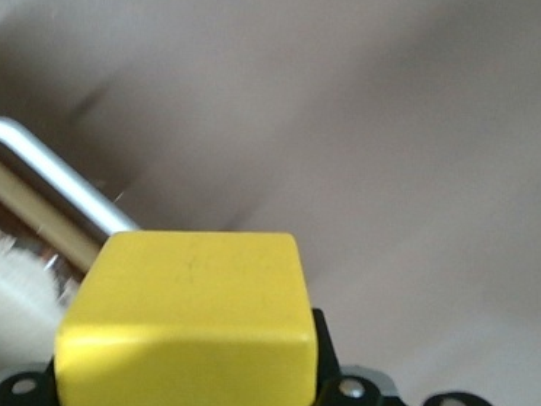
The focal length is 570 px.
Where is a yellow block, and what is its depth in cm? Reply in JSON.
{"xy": [186, 342], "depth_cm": 10.9}
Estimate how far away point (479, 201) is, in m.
0.523
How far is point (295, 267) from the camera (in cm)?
13.5
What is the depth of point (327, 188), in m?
0.514
